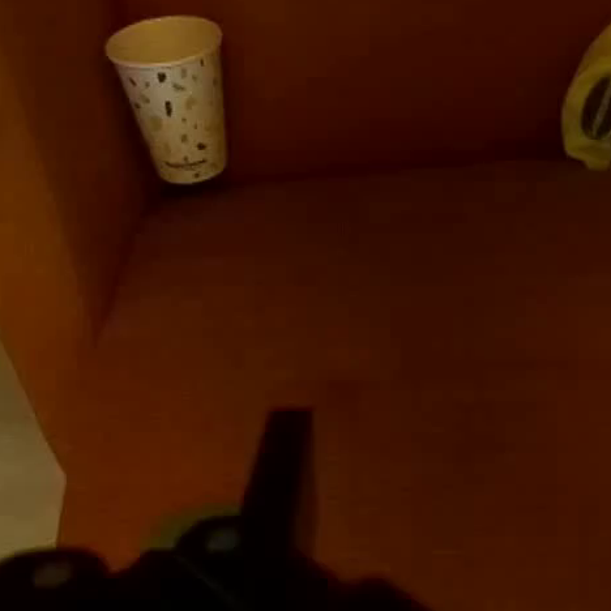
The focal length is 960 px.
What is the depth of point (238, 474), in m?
0.62
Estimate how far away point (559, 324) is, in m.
0.68
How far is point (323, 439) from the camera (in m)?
0.63
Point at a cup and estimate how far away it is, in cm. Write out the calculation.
Position in the image: (166, 47)
Opposite edges: (162, 17), (168, 182)
Span in pixels = sqrt((168 - 162)^2 + (182 - 17)^2) = 165 px
Physical span ≈ 12.9 cm
Depth = focal length * physical span / span in pixels = 960 * 12.9 / 165 = 75.1 cm
